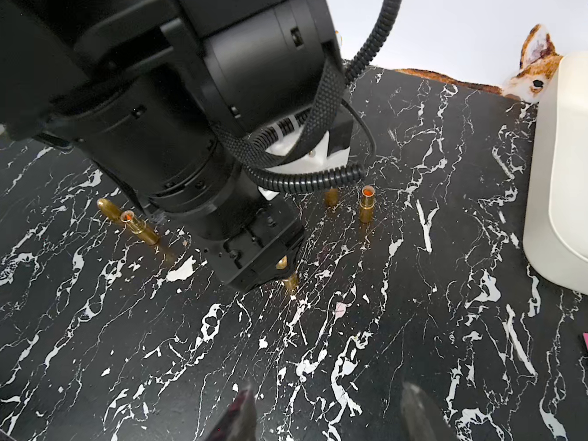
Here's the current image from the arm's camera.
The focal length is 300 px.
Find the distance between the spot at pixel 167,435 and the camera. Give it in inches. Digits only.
12.8
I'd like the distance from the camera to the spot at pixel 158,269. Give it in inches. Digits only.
16.8
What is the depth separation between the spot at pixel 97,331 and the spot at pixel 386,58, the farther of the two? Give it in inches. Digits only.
7.5
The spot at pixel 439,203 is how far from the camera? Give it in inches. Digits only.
16.2
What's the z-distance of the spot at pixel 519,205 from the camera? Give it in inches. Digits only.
15.3
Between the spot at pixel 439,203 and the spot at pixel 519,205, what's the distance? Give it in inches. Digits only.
4.5
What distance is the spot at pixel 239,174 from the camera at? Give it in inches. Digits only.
7.2
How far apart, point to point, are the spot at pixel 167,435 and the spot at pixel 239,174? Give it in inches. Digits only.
11.6
